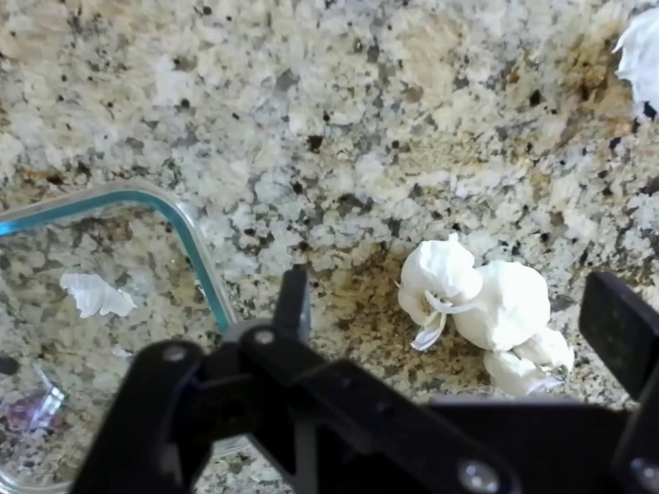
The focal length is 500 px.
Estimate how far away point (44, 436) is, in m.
0.348
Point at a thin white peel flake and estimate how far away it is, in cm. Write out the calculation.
Position in the image: (96, 296)
Edges: (98, 275), (98, 313)
Span in the image = 313 - 275 = 38 px
True span ~ 2.5 cm
Distance from the camera = focal length * true span / span in the image = 500 * 2.5 / 38 = 32.9 cm
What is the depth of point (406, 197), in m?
0.304
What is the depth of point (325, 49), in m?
0.267
